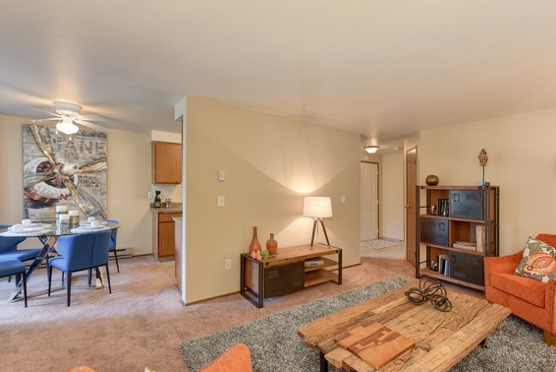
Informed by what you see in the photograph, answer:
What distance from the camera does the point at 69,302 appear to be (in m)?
2.98

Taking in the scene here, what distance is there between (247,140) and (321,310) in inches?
84.6

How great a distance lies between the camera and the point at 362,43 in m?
1.86

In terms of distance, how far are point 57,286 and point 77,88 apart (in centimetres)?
249

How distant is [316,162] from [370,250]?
2.72 meters

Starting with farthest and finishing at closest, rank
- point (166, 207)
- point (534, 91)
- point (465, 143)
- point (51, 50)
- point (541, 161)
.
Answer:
point (166, 207), point (465, 143), point (541, 161), point (534, 91), point (51, 50)

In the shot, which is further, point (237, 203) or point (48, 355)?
point (237, 203)

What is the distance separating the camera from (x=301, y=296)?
10.5ft

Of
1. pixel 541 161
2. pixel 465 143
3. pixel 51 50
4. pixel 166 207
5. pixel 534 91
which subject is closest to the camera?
pixel 51 50

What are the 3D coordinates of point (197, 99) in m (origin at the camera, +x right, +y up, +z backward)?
(-0.88, 0.95, -3.07)

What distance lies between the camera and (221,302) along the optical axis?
10.1ft

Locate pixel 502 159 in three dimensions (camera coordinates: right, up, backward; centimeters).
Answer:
(302, 35, -349)

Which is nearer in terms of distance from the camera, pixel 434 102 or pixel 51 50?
pixel 51 50

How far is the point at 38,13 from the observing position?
5.42 ft

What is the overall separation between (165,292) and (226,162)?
1.76 metres

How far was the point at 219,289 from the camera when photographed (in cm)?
323

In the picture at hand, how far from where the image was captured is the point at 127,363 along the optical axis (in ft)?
6.61

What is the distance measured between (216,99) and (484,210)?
11.5 feet

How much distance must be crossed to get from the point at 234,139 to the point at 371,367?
8.78 feet

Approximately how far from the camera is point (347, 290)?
11.0 feet

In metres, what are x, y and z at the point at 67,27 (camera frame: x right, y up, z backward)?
(-1.32, 0.99, -1.78)

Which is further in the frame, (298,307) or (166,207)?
(166,207)

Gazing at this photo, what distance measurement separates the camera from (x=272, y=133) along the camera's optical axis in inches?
143
